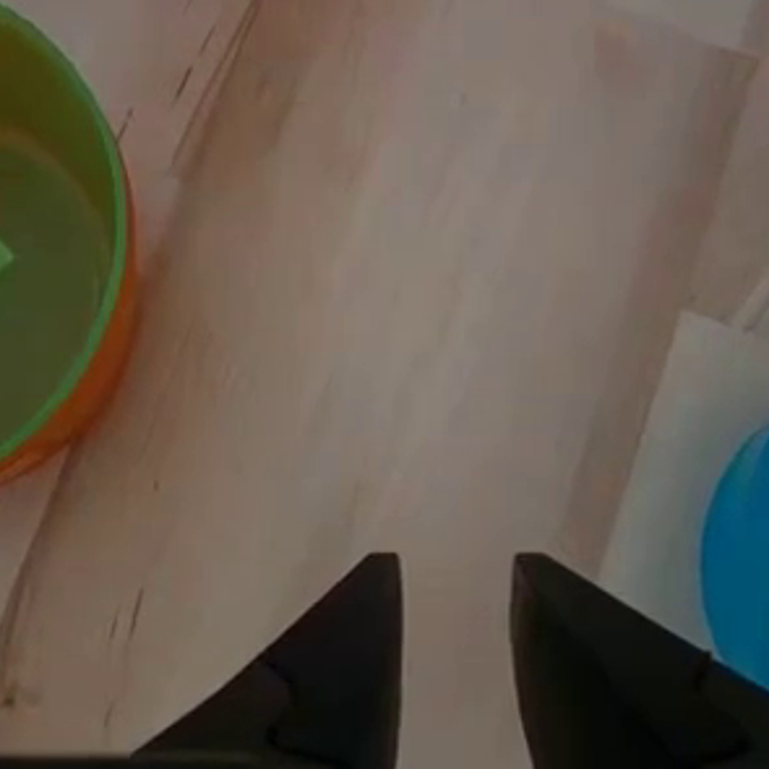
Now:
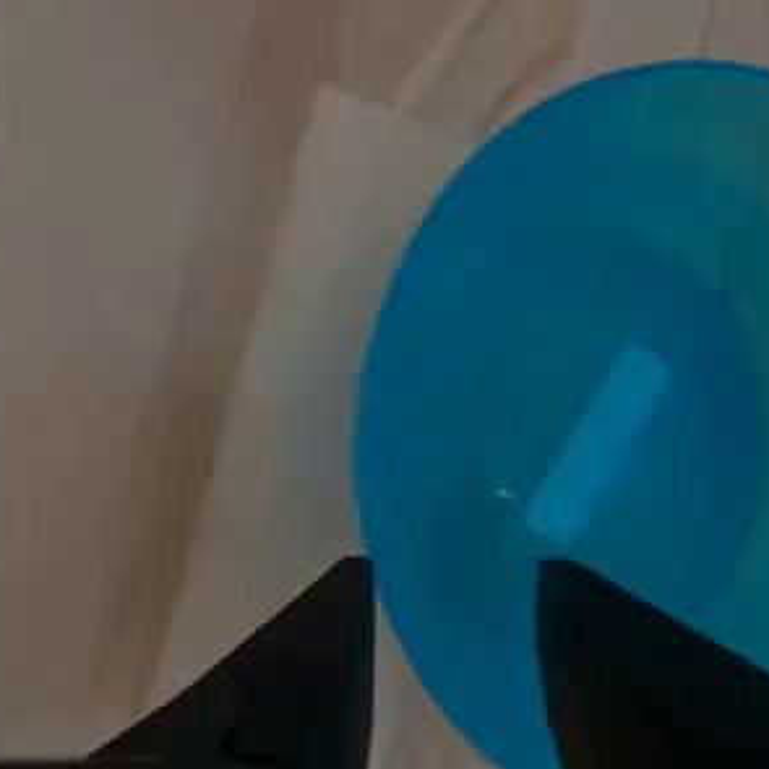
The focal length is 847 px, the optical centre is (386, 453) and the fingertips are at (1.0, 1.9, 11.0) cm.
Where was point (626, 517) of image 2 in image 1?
out of view
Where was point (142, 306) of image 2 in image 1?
[553, 462]
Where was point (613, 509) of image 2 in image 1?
out of view
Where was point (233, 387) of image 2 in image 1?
[612, 528]
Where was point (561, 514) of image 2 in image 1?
out of view
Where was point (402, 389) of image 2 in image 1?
[737, 533]
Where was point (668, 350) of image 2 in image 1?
out of view
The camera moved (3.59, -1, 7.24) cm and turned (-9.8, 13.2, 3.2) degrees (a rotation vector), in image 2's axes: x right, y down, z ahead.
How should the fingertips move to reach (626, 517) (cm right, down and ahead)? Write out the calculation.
Match in image 1: out of view, so can't triangulate
Depth by eye ≈ 17.8 cm
Right of the camera = (x − centre x) × depth ÷ focal length = (626 − 386) × 17.8 ÷ 847 = 5.0 cm
Down from the camera = (y − centre y) × depth ÷ focal length = (517 − 453) × 17.8 ÷ 847 = 1.3 cm
Offset = (right, down, depth) − fingertips = (5.0, 1.3, 17.8) − (1.0, 1.9, 11.0) = (4.0, -0.6, 6.8) cm
Between the fingers? no
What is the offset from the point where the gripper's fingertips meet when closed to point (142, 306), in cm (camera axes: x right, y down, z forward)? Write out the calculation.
Match in image 1: (553, 462)
Lens distortion: small
Without the rotation = (553, 462) rotated by (9.8, -13.2, -3.2) degrees = (352, 313)
Disparity in x = 352 − 142 = 210 px
Pixels from centre = 352 − 386 = -34 px
Depth = (focal length × move right − pixels from centre × move ahead) ÷ disparity = (847 × 3.59 − (-34) × 7.24) ÷ 210 = (3040.73 − (-246.16)) ÷ 210 = 3286.89 ÷ 210 = 15.7 cm
Right of the camera = (x − centre x) × depth ÷ focal length = (142 − 386) × 15.7 ÷ 847 = -4.5 cm
Down from the camera = (y − centre y) × depth ÷ focal length = (306 − 453) × 15.7 ÷ 847 = -2.7 cm
Offset = (right, down, depth) − fingertips = (-4.5, -2.7, 15.7) − (1.0, 1.9, 11.0) = (-5.5, -4.6, 4.7) cm
Between the fingers? no
